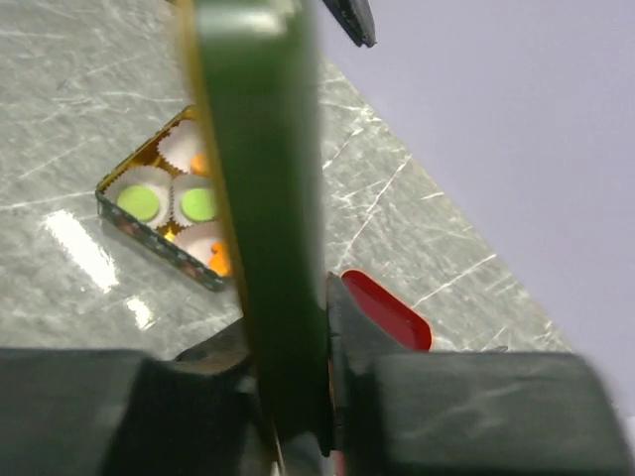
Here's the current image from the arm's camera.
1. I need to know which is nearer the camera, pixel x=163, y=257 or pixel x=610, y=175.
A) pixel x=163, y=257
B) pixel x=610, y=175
A
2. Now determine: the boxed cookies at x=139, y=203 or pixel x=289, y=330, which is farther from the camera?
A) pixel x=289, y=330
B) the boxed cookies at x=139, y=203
B
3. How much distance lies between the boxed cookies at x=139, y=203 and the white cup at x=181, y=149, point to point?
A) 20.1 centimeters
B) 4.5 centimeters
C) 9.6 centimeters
C
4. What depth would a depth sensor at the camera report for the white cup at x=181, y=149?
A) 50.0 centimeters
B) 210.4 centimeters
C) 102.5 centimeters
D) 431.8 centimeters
A
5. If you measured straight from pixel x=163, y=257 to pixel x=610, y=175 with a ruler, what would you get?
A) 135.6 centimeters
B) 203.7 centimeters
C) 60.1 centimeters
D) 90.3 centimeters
C
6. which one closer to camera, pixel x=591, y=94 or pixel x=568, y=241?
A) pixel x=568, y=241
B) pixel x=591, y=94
B
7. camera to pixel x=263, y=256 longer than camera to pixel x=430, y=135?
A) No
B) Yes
A
